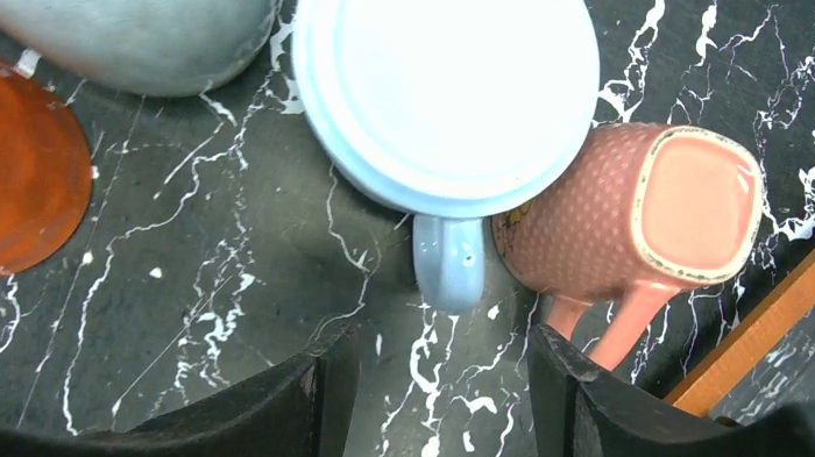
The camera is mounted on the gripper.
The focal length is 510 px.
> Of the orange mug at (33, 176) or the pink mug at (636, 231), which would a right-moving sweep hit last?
The pink mug.
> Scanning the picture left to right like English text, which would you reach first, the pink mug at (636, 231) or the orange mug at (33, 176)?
The orange mug.
